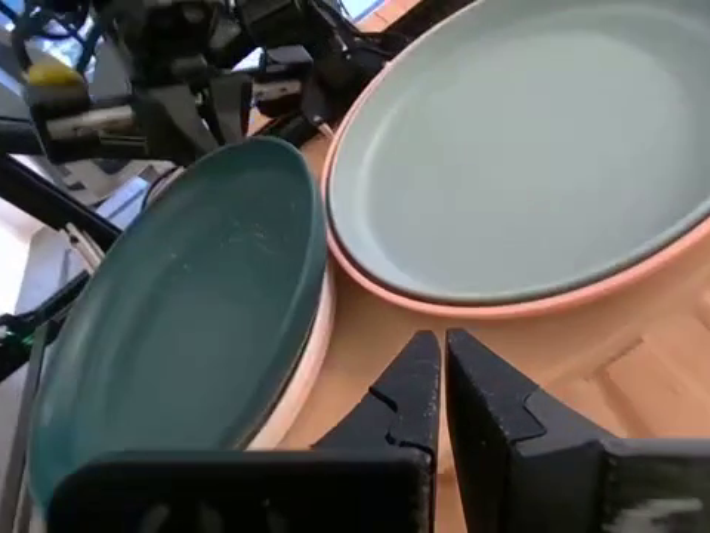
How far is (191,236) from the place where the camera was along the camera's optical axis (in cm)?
26.6

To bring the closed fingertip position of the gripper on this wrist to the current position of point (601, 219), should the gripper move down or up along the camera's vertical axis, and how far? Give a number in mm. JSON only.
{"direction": "up", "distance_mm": 36}

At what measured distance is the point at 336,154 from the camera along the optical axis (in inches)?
9.80

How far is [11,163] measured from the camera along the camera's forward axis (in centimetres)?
54.9

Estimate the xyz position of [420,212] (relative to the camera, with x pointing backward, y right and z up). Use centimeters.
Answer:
(-22.0, 3.1, 2.5)

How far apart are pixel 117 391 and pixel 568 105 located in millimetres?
253

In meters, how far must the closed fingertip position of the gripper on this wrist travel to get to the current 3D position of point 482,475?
0.039

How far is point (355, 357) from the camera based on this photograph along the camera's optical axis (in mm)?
212

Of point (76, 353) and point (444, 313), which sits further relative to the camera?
point (76, 353)

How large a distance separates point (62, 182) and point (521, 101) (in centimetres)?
56.0

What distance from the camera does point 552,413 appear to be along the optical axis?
2.55 inches

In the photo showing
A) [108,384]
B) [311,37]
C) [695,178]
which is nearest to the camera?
[695,178]

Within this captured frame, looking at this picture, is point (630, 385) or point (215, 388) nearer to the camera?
point (215, 388)

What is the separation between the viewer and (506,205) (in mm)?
199

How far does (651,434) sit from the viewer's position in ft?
0.846

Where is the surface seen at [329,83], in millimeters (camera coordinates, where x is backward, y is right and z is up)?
(-606, -31, 229)

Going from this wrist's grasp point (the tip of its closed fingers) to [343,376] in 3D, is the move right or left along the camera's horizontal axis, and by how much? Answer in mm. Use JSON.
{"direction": "left", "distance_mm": 24}

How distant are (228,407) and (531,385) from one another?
149 millimetres

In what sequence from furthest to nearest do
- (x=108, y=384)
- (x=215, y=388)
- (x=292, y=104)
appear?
(x=292, y=104) → (x=108, y=384) → (x=215, y=388)

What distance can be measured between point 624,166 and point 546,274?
0.055 m

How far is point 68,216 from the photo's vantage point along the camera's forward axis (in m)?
0.604

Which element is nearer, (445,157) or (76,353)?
(445,157)

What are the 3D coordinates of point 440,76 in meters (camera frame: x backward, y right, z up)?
(-0.260, 0.047, 0.104)

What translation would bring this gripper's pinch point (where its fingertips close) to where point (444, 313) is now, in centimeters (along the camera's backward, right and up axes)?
(-6.1, 1.2, 0.2)

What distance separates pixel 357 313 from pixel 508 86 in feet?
0.442

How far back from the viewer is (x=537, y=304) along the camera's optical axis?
0.496 feet

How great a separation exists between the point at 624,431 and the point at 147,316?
0.905 ft
